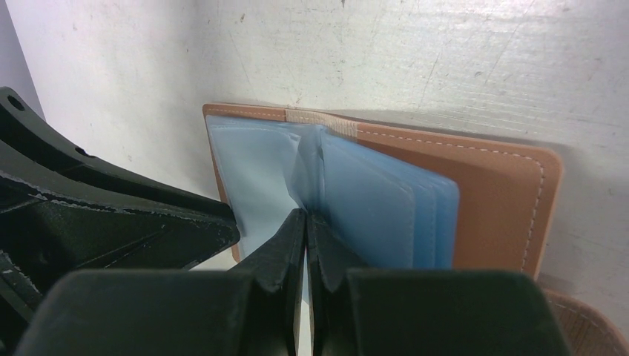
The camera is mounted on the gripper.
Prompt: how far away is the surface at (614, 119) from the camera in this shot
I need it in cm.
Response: I'd say 7.5 cm.

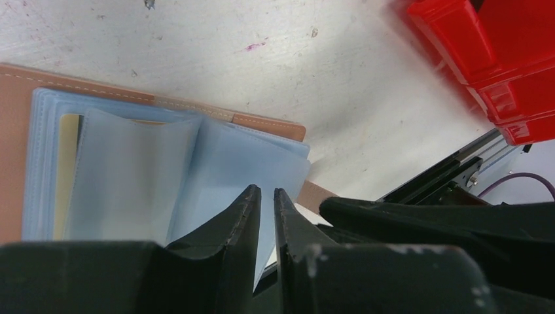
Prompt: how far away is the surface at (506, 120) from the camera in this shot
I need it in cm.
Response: I'd say 31.6 cm.

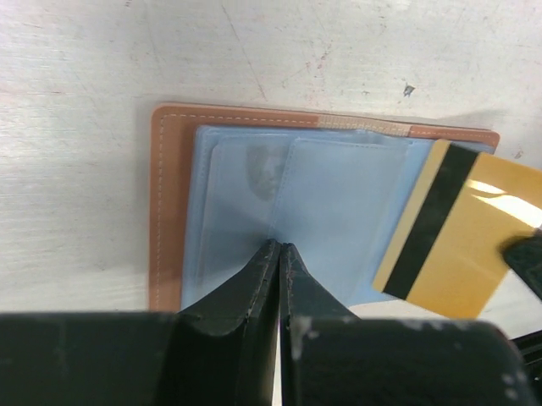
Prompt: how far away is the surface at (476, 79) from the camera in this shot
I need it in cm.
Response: I'd say 15.5 cm.

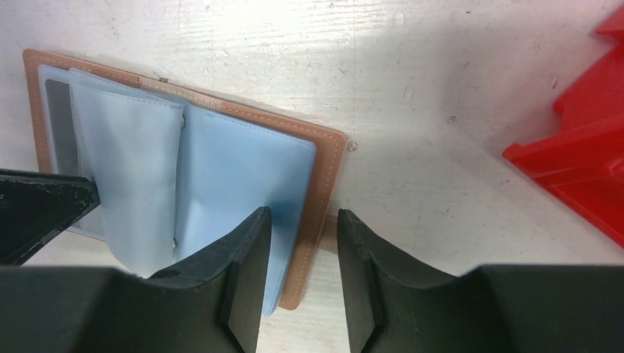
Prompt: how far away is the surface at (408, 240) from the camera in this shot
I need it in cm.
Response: I'd say 15.7 cm.

